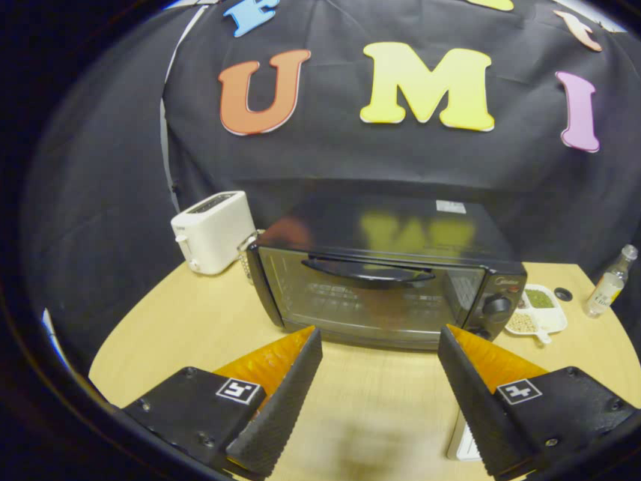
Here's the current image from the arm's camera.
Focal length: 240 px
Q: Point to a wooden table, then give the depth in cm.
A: [197, 331], 39.3 cm
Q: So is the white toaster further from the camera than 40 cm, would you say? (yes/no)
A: Yes
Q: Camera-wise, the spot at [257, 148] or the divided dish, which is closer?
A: The divided dish
